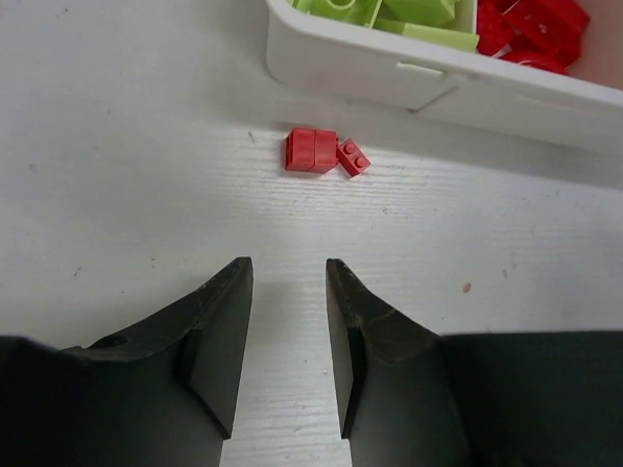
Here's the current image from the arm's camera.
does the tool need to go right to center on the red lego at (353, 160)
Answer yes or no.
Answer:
yes
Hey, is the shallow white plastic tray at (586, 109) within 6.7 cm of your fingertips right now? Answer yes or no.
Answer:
no
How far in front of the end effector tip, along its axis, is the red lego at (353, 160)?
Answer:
roughly 5.9 cm
